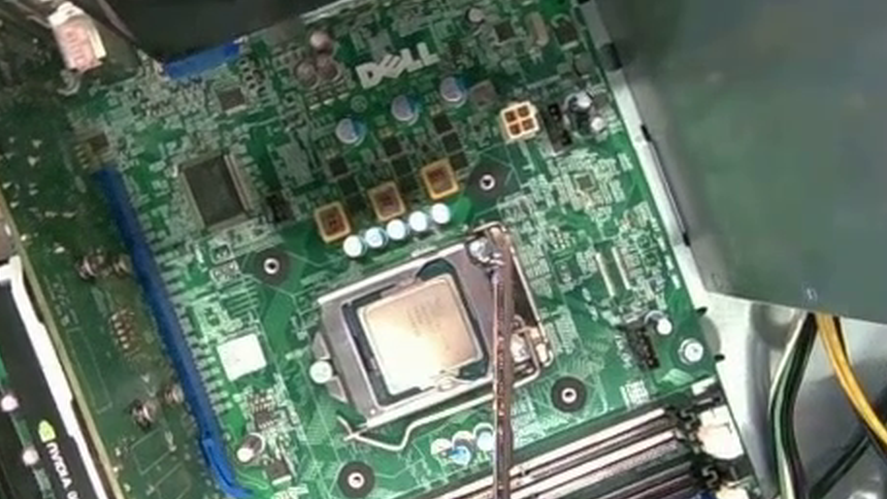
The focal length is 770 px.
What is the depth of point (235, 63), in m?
0.249
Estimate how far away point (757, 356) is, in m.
0.269
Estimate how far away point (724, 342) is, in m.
0.269
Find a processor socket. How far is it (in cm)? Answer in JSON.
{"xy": [406, 332], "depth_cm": 24.7}
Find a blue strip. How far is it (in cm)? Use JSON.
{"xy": [107, 177], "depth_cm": 23.8}
